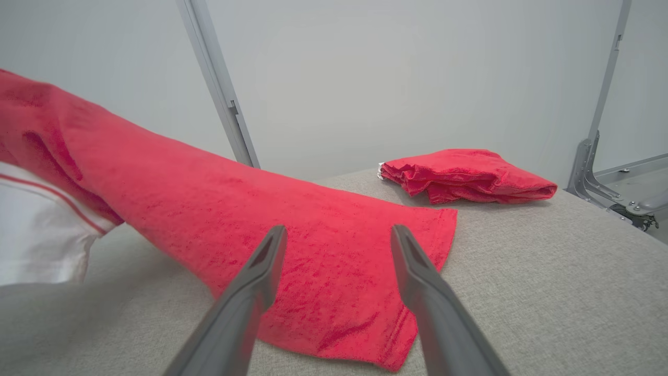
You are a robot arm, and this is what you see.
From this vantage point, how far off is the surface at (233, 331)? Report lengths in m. 0.063
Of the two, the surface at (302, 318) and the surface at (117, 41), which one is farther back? surface at (117, 41)
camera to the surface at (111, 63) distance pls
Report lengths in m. 0.595
